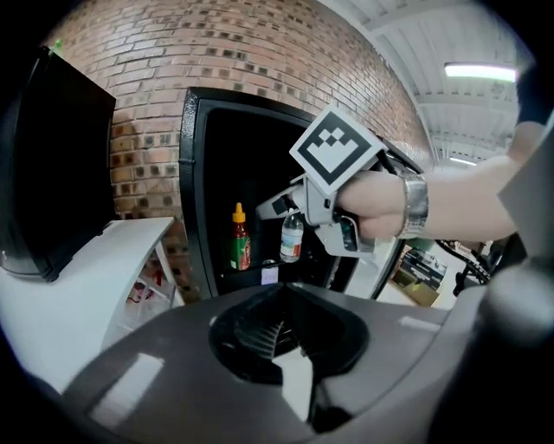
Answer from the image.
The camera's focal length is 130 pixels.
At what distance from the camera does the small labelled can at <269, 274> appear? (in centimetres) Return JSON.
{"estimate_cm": 37.6}
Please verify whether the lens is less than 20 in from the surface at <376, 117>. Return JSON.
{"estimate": false}
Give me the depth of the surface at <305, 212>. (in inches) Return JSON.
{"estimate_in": 5.5}
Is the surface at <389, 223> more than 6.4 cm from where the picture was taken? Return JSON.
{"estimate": true}
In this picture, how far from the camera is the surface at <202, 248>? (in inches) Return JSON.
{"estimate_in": 7.7}
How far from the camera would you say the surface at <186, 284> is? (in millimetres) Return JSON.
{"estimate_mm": 590}
